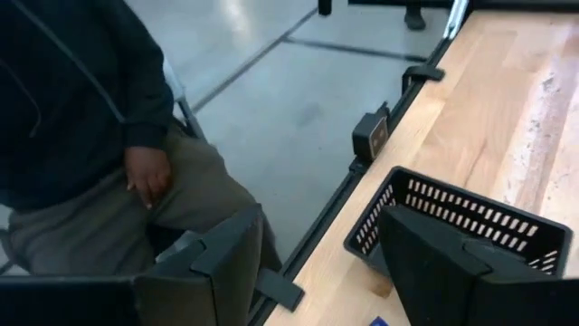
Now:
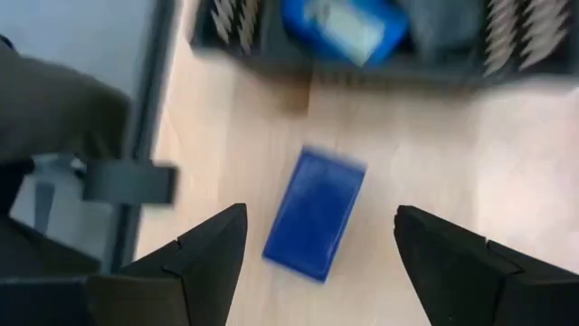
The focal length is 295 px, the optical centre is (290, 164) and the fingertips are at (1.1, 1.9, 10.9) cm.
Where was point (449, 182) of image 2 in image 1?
out of view
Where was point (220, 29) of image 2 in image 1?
[358, 240]
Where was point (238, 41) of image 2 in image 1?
[364, 246]
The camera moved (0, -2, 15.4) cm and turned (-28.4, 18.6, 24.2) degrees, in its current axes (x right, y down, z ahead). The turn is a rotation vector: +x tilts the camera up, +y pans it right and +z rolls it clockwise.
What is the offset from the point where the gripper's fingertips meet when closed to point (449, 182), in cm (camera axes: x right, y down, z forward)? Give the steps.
Same point in image 1: out of view, so can't triangulate
Estimated depth ≈ 15.3 cm
Right of the camera = (x − centre x) × depth / focal length = (449 − 290) × 15.3 / 295 = 8.2 cm
Down from the camera = (y − centre y) × depth / focal length = (182 − 164) × 15.3 / 295 = 0.9 cm
Offset = (right, down, depth) − fingertips = (8.2, 0.9, 15.3) − (1.1, 1.9, 10.9) = (7.1, -1.0, 4.4) cm
Between the fingers? no
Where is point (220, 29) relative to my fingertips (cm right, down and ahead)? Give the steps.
Same point in image 1: (358, 240)
Lens distortion: small
Corrected for the turn = (358, 240) rotated by (28.4, -18.6, -24.2) degrees = (256, 80)
Parallax in y = 80 − 29 = 51 px
Pixels from centre = 80 − 164 = -84 px
Depth = (focal length × move down − pixels from centre × move ahead) / parallax = (295 × (-2) − (-84) × 15.4) / 51 = (-590 − (-1293.6)) / 51 = 703.6 / 51 = 13.8 cm
Right of the camera = (x − centre x) × depth / focal length = (220 − 290) × 13.8 / 295 = -3.3 cm
Down from the camera = (y − centre y) × depth / focal length = (29 − 164) × 13.8 / 295 = -6.3 cm
Offset = (right, down, depth) − fingertips = (-3.3, -6.3, 13.8) − (1.1, 1.9, 10.9) = (-4.4, -8.2, 2.9) cm
Between the fingers? no
